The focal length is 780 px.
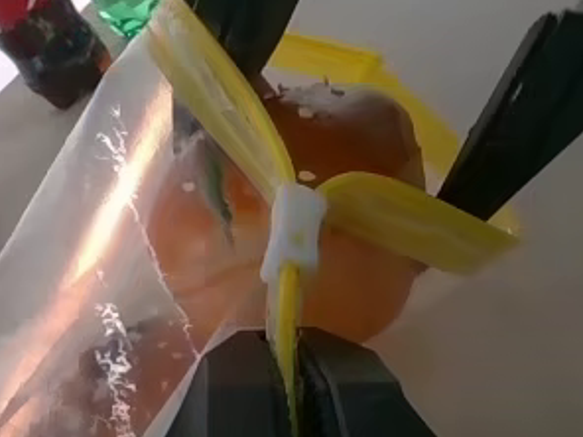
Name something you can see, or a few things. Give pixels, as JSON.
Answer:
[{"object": "clear plastic bag", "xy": [28, 408]}]

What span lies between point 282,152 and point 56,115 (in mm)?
525

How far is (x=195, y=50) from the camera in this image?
0.139 metres

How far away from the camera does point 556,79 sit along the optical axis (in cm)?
13.9

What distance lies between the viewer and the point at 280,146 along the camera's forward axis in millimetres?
124

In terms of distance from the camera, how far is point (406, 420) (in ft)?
0.240

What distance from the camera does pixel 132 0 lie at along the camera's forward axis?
1.859 feet

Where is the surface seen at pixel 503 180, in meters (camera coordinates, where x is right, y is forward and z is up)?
(0.036, 0.140, 0.006)

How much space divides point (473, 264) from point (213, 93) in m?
0.057

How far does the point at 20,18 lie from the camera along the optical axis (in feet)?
1.675

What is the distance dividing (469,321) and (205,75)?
10.5 centimetres

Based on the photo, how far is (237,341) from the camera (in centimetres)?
8.9

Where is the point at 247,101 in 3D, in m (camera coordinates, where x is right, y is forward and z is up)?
(-0.007, 0.130, 0.019)

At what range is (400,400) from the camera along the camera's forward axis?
0.249ft
